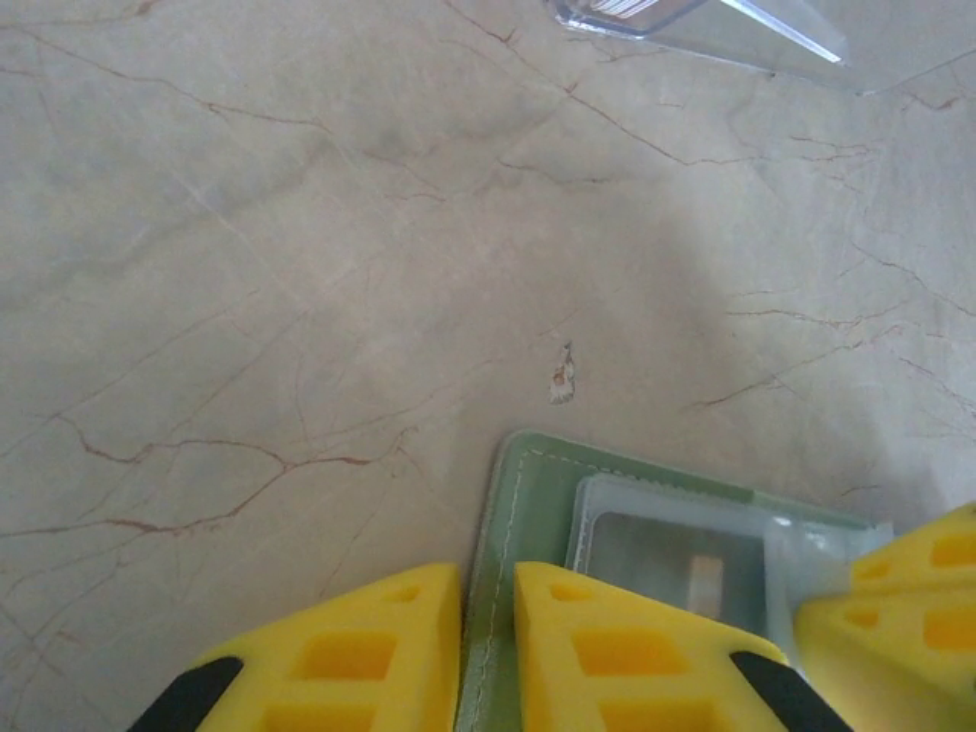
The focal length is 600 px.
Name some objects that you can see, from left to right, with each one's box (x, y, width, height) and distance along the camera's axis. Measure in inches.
1. clear plastic container: [546, 0, 430, 93], 6.1 in
2. clear plastic container: [566, 474, 326, 186], 4.6 in

